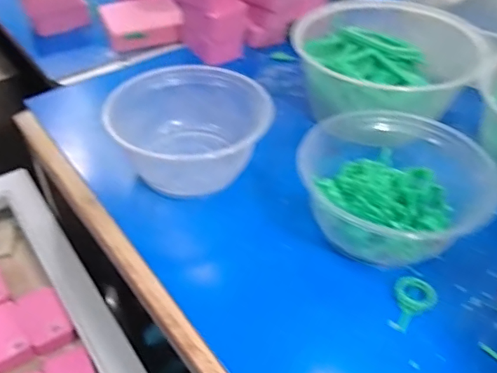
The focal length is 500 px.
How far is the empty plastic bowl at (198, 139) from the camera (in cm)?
43.9
